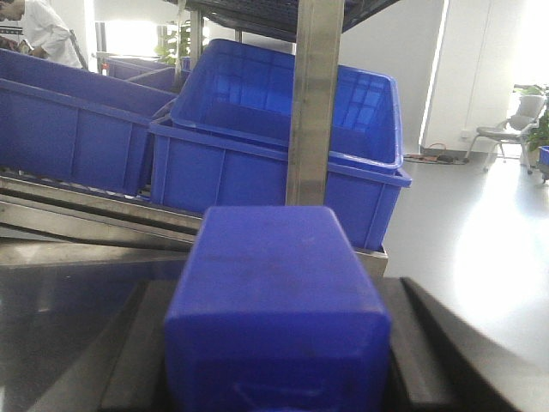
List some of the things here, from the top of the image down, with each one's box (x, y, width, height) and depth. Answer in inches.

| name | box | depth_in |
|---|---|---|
| blue plastic bin | [171, 39, 232, 135] | 39.8 |
| blue plastic bin | [0, 51, 175, 144] | 31.5 |
| blue plastic bin | [127, 67, 63, 25] | 53.6 |
| blue plastic bin | [150, 118, 261, 133] | 30.4 |
| blue plastic bin | [165, 207, 225, 205] | 2.8 |

